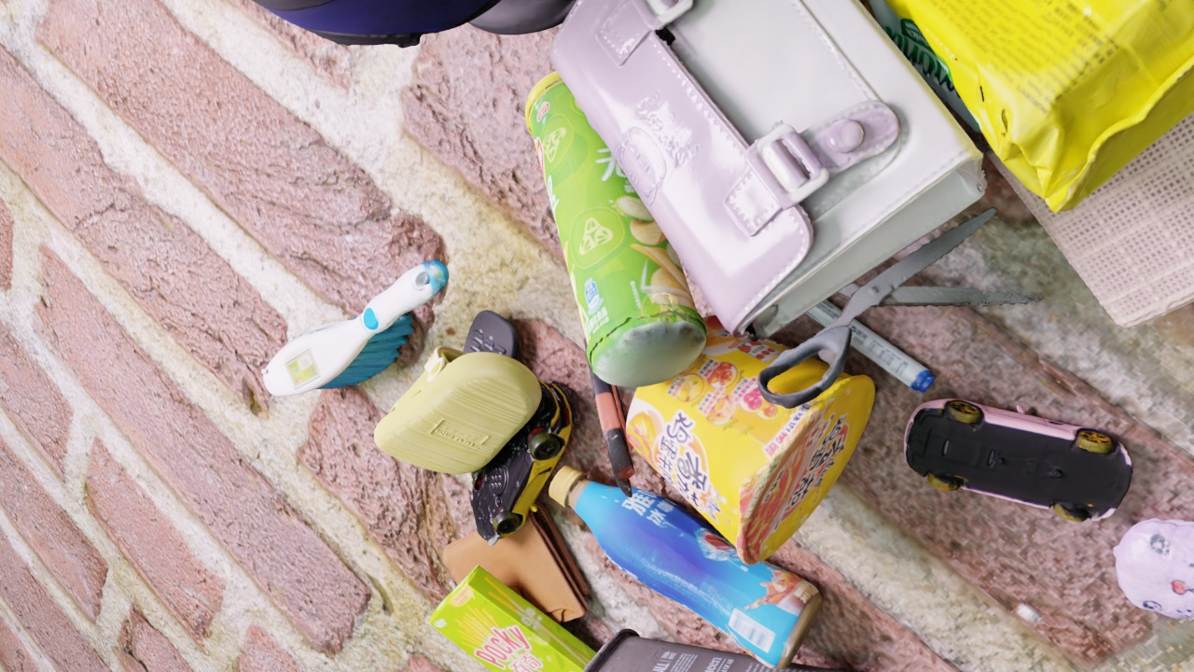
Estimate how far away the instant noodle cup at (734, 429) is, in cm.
55.3
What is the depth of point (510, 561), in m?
0.75
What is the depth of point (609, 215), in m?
0.51
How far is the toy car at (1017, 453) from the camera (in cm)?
51.0
